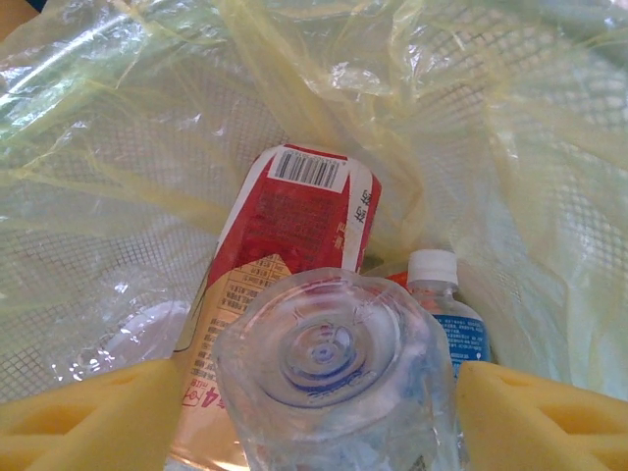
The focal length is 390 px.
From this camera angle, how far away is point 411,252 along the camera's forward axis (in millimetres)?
252

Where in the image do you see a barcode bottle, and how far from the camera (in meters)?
(295, 226), 0.161 meters

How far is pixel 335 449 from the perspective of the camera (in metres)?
0.088

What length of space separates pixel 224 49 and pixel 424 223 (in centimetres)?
13.5

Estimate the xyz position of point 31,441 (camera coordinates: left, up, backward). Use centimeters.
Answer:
(4.3, -3.1, -5.9)

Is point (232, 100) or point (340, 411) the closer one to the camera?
point (340, 411)

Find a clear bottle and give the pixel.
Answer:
(329, 334)

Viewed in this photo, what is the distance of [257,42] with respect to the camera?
4.77 inches

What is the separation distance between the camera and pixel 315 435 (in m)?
0.090

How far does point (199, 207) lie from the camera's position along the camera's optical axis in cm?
20.2

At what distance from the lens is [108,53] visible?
13.1 cm

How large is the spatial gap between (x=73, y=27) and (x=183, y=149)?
0.183ft

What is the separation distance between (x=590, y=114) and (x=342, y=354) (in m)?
0.077

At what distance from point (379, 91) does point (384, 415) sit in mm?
84

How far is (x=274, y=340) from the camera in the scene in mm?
107

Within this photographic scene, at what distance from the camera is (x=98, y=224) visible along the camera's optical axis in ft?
0.583

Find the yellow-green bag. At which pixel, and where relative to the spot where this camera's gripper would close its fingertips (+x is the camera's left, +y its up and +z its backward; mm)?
(147,147), offset (70, 72, -67)

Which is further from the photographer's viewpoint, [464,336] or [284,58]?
[464,336]

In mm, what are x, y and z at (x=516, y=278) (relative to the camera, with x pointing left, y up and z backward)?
(-92, -18, -174)

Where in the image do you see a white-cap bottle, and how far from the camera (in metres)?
(443, 295), 0.237 metres

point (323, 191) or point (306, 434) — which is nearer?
point (306, 434)
